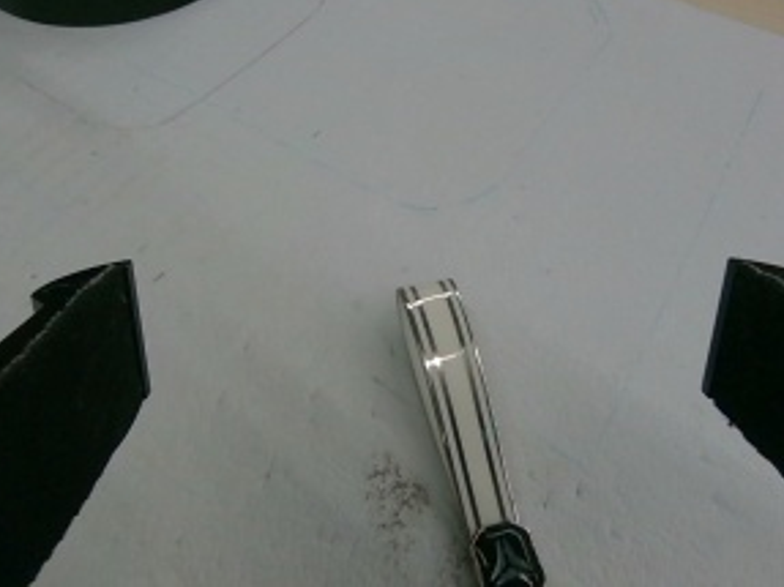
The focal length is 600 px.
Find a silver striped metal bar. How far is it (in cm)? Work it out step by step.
Position in the image: (454, 394)
Edges: (434, 447), (494, 429)
Size in the image = √((494 − 434)² + (447 − 429)²) = 63 px
Real size ≈ 1.8 cm
Depth = focal length × real size ÷ size in the image = 600 × 1.8 ÷ 63 = 17.1 cm
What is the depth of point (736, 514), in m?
0.16
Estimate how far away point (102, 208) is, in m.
0.22
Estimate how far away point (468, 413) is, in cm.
17.3
